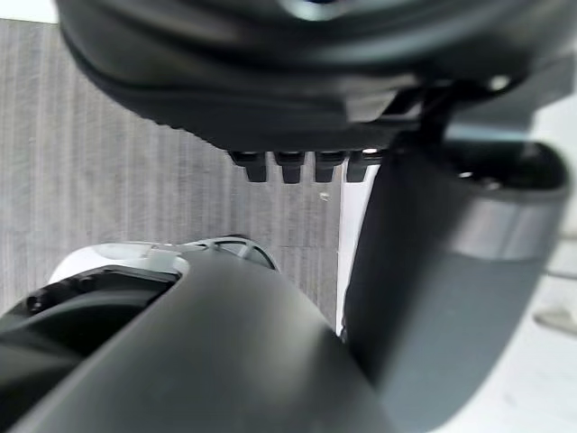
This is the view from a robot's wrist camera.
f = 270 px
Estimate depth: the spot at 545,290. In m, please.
Roughly 0.199 m.

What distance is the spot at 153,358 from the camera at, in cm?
Roughly 4.9 cm.

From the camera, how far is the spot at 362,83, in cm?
Roughly 4.5 cm.

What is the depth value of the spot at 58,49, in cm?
Roughly 51.7 cm.

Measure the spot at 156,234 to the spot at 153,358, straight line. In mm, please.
Roughly 604 mm.

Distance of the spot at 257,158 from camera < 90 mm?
No.

